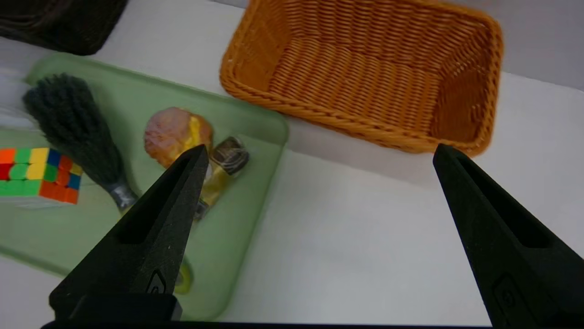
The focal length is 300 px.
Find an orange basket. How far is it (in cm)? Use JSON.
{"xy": [365, 77], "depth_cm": 40.5}
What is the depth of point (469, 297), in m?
0.321
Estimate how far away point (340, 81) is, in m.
0.403
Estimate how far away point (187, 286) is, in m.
0.315
